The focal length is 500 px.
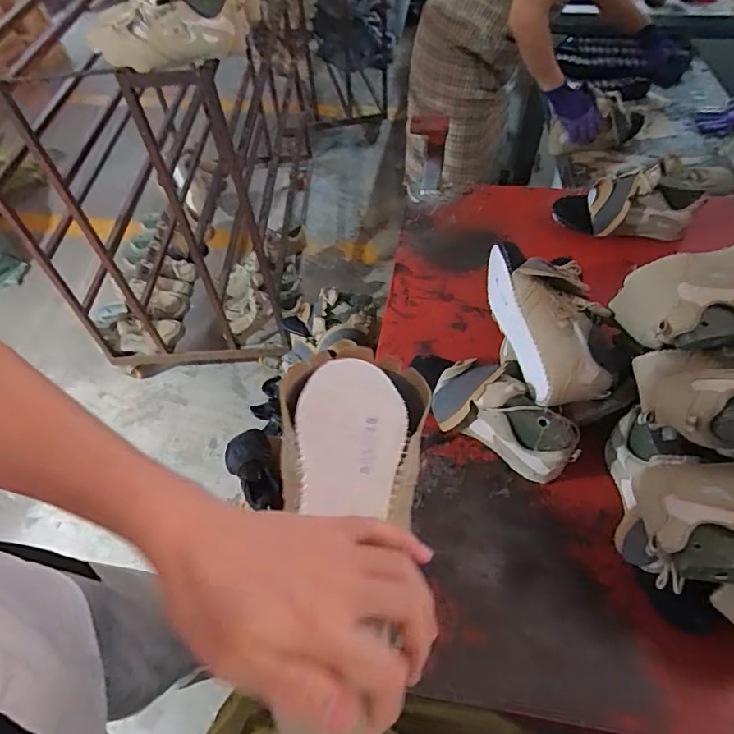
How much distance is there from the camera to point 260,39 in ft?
7.477

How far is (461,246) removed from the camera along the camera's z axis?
40.29 inches

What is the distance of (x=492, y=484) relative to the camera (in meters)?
0.717

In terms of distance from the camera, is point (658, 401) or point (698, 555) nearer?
point (698, 555)

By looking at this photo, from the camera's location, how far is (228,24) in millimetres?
951

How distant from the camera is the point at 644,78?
154.3 cm

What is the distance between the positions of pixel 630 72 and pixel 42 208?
2494 mm

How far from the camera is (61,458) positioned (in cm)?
28.0

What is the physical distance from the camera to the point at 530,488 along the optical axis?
714 millimetres

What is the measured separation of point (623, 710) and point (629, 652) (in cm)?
6.3

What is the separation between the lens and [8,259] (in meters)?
2.124

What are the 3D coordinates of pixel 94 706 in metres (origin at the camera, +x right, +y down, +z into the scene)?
(-0.232, 0.289, 0.424)

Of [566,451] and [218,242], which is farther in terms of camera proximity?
[218,242]

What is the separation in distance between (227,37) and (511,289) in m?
0.758

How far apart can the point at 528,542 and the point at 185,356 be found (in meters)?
1.318

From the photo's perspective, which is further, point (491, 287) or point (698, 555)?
point (491, 287)

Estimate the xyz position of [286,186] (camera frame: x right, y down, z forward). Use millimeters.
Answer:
(-411, -916, 2532)

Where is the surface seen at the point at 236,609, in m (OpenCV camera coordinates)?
(-0.063, 0.117, 0.240)

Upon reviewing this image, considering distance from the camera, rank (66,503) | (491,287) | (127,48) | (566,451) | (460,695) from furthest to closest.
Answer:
(127,48) → (491,287) → (566,451) → (460,695) → (66,503)

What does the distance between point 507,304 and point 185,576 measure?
0.554 meters

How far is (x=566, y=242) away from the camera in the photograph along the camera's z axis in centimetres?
100.4

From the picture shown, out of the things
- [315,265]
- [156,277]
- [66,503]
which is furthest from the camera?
[315,265]

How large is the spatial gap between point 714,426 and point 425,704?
0.518 m
